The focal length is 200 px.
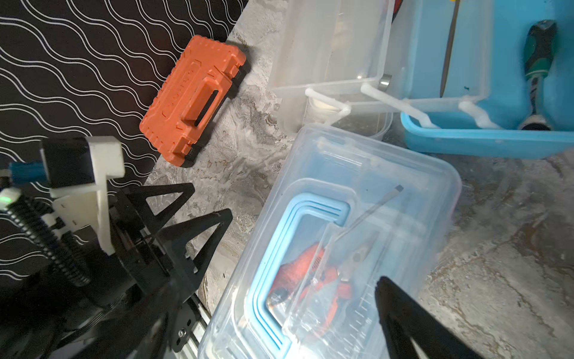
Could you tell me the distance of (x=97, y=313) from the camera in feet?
0.584

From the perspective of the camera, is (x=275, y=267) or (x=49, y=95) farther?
(x=49, y=95)

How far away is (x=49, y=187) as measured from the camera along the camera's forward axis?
0.154 m

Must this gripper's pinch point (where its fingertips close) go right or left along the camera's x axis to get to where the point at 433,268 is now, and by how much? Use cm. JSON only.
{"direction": "right", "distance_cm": 18.0}

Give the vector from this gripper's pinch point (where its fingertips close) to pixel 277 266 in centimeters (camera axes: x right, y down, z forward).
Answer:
(-0.2, 2.8, 9.4)

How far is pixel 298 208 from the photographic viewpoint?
7.31 inches

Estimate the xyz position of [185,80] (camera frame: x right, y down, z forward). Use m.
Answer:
(-0.217, -0.209, 0.468)

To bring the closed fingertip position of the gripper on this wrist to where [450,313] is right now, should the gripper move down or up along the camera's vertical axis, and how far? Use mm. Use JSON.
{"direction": "down", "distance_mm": 89}

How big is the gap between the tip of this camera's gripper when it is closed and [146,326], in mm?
54

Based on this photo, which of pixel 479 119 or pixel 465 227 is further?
pixel 465 227

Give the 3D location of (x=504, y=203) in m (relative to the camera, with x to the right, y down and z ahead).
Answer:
(0.253, 0.028, 0.225)

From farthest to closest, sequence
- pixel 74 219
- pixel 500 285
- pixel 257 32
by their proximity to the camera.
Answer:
pixel 257 32
pixel 500 285
pixel 74 219

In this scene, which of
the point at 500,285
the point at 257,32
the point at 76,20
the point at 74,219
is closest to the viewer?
the point at 74,219

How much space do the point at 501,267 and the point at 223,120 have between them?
48.5 cm

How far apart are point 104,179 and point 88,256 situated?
0.205 feet

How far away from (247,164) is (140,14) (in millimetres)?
408

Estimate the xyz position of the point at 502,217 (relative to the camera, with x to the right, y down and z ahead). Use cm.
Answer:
(24.8, 4.3, 22.2)

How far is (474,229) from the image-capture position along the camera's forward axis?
230 millimetres

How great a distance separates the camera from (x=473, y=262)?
0.222m

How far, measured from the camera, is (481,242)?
0.736 ft

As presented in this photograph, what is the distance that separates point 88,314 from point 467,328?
0.366m

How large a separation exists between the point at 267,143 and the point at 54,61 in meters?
0.431

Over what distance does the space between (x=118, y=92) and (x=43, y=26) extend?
0.457 feet

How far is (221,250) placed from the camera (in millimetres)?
364

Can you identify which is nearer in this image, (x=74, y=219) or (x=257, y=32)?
(x=74, y=219)

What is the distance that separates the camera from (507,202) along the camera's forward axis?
0.734 feet

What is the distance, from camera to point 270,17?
19.95 inches
